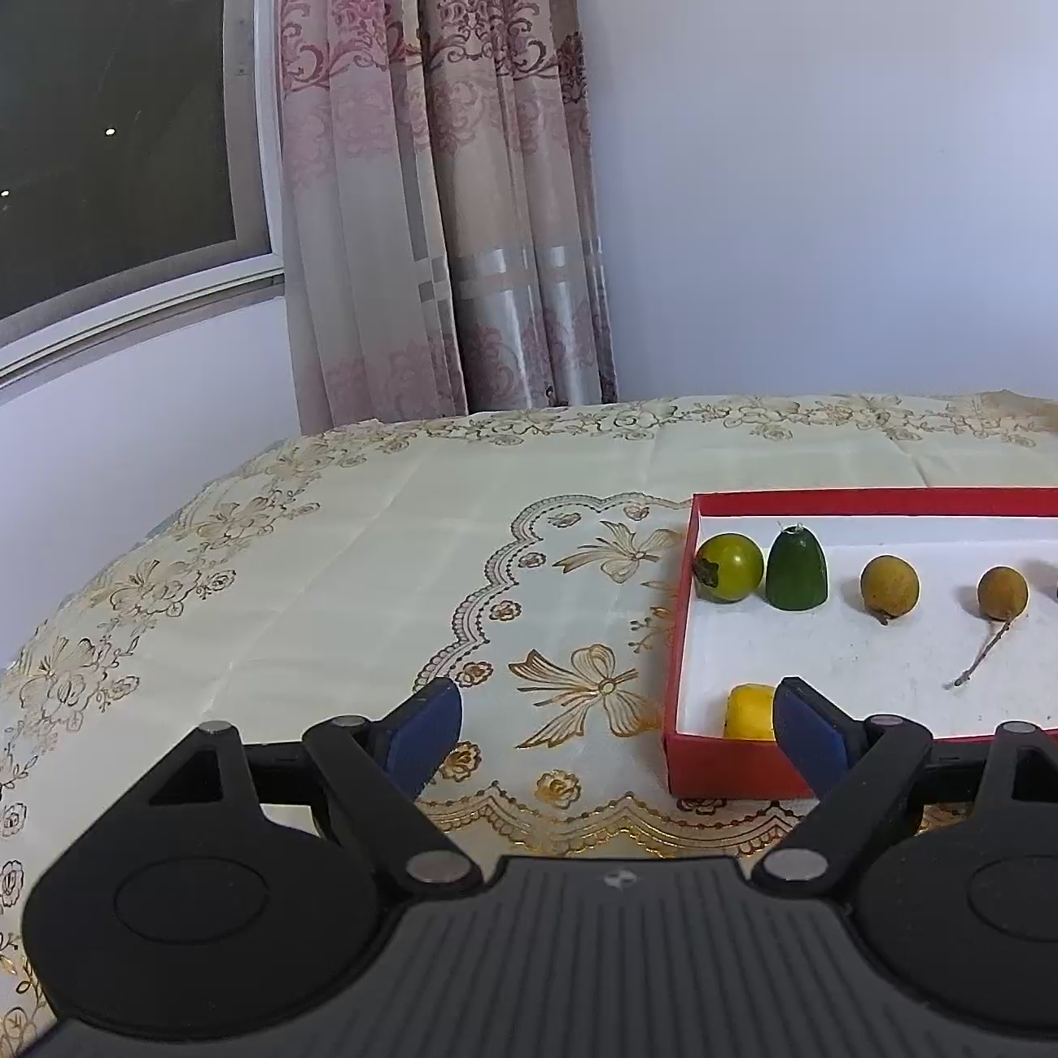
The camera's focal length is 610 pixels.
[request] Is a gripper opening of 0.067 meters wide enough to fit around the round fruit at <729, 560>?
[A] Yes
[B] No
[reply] A
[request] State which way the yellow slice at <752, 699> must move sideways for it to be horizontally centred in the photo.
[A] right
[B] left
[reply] B
